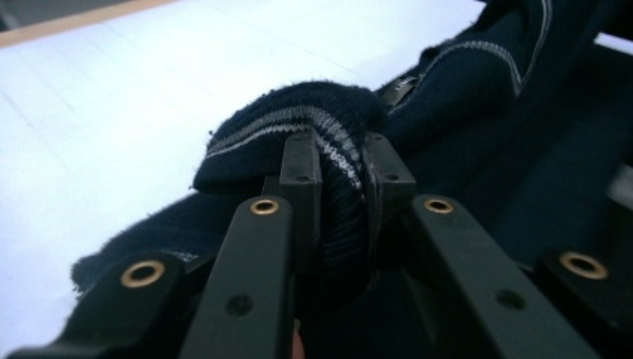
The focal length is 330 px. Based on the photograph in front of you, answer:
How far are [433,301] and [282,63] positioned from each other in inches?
11.56

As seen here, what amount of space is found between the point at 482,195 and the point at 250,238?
0.189 meters

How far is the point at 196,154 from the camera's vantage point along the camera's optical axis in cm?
23.2

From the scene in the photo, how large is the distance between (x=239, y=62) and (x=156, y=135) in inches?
4.79

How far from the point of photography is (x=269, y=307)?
52 millimetres

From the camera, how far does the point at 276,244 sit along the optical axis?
67 mm

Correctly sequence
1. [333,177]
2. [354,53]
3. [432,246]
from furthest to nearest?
[354,53]
[333,177]
[432,246]

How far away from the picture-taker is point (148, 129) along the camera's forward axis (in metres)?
0.249

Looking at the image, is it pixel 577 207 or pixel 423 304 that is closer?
pixel 423 304

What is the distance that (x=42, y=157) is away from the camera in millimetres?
225

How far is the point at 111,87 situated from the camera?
286 millimetres

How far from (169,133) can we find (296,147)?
0.178 m

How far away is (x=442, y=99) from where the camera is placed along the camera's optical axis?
14.4cm

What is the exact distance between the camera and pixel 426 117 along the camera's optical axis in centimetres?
14.3

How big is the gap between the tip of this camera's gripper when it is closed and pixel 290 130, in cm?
2.5

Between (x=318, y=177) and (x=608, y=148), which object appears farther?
(x=608, y=148)

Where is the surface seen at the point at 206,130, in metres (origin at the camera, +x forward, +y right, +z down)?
(0.250, -0.085, -0.038)

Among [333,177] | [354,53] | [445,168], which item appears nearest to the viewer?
[333,177]

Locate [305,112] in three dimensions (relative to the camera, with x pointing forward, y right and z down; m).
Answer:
(0.121, -0.004, -0.025)

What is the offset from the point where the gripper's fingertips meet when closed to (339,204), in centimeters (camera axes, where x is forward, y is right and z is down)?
(-0.9, 0.2, 1.2)

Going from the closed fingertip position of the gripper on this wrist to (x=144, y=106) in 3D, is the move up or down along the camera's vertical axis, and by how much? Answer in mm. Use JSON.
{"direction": "up", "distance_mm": 56}

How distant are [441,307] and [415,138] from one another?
9.3cm

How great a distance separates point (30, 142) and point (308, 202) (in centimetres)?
25.7

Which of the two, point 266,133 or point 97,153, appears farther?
point 97,153

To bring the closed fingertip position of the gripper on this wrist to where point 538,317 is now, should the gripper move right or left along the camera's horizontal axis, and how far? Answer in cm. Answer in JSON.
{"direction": "right", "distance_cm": 2.9}

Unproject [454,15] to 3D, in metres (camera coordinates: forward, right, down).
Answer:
(0.424, 0.182, -0.216)

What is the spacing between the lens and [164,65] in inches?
12.37
